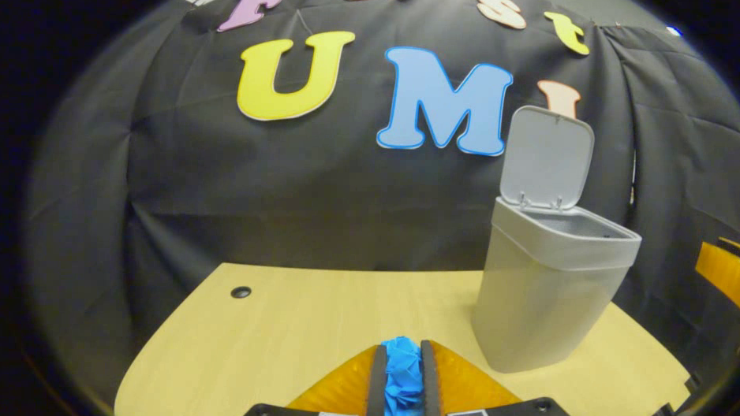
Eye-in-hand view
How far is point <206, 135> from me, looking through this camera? 62 cm
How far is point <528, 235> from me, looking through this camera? 29 cm
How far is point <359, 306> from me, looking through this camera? 59 cm
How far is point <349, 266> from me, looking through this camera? 77 cm
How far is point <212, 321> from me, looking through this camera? 49 cm
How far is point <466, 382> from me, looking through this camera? 7 cm
